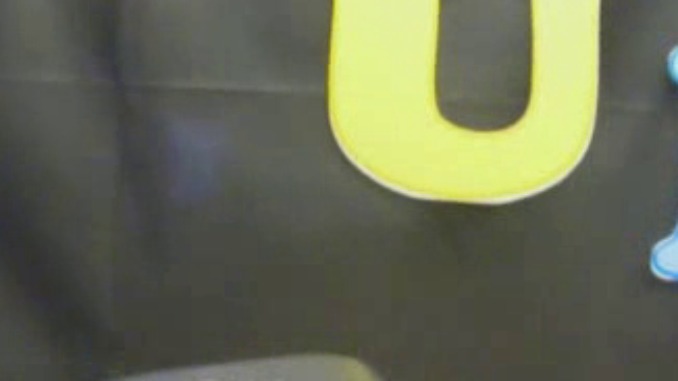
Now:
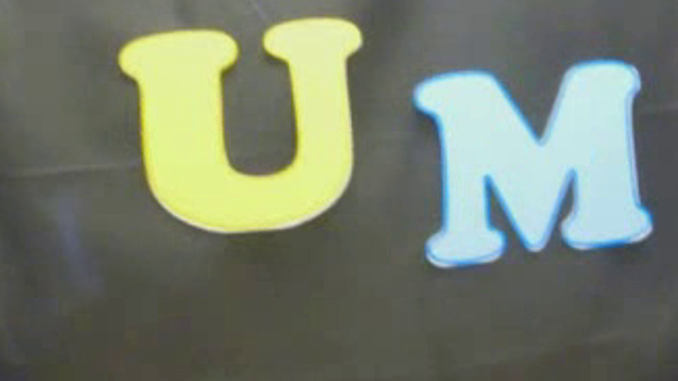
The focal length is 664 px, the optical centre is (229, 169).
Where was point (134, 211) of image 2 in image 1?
[300, 152]
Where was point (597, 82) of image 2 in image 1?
out of view
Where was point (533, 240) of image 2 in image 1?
out of view
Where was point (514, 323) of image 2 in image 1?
out of view
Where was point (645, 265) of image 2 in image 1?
out of view
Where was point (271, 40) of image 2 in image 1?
out of view
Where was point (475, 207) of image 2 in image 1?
out of view
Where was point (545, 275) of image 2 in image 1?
out of view
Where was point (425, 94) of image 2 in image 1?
out of view
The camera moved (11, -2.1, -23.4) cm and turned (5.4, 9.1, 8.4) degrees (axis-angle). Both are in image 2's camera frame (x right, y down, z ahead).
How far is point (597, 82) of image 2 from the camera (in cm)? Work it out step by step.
In image 1: out of view, so can't triangulate
Depth by eye ≈ 94.1 cm
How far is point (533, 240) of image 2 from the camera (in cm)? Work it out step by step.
In image 1: out of view, so can't triangulate
Depth by eye ≈ 94.7 cm
